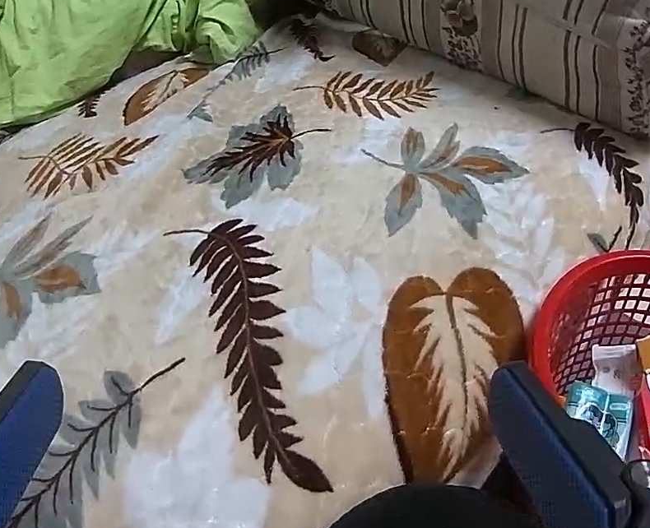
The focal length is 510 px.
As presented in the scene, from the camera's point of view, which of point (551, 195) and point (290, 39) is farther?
point (290, 39)

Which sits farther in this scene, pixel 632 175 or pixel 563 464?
pixel 632 175

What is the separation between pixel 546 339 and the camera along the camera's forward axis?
285 mm

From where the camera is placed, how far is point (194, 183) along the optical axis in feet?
1.488

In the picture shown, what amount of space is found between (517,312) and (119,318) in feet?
0.895

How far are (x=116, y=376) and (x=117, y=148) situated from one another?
1.030 feet

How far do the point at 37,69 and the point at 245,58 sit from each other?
1.014ft

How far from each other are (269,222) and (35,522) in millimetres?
278

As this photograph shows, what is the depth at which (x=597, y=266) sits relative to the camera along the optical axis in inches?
12.86

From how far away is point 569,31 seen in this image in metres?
0.429

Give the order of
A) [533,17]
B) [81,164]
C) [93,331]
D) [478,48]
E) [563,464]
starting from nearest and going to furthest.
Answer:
[563,464]
[93,331]
[533,17]
[81,164]
[478,48]

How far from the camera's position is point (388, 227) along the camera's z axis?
1.258ft

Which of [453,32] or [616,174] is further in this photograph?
[453,32]

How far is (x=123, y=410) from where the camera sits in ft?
0.890

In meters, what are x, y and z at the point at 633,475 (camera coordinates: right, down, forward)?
(0.055, 0.038, 0.071)

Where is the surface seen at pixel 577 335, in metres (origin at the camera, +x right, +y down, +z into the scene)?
(0.192, 0.057, 0.349)

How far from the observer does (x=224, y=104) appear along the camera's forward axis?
565mm

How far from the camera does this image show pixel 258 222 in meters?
0.402

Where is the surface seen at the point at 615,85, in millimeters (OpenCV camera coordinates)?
(295, -168, 423)

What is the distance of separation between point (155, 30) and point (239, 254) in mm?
553

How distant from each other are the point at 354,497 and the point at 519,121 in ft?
1.374

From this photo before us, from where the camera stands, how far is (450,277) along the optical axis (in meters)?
0.342

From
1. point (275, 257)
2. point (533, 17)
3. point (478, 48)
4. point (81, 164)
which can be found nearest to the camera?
point (275, 257)
